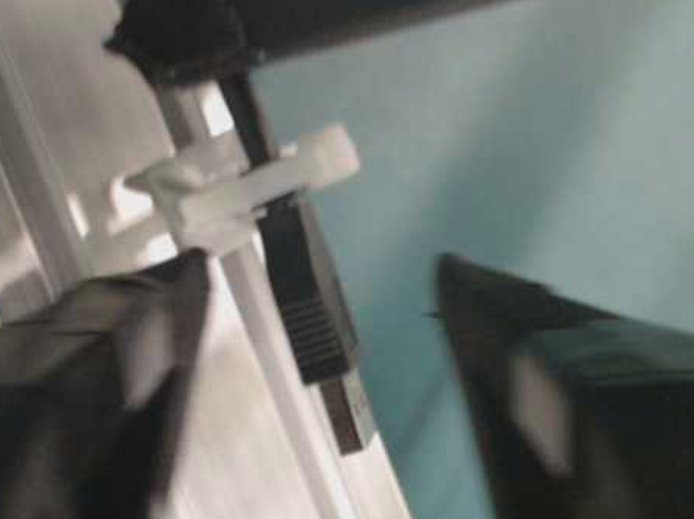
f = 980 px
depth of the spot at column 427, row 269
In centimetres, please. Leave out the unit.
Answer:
23.5
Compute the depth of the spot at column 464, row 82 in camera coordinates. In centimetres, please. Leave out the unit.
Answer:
24.7
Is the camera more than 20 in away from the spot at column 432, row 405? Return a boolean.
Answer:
false
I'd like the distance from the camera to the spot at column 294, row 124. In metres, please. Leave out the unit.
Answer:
0.220
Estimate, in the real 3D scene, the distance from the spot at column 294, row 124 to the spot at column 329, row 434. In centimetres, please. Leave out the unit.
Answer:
7.3
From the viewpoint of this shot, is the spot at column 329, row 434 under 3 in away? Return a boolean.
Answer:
false
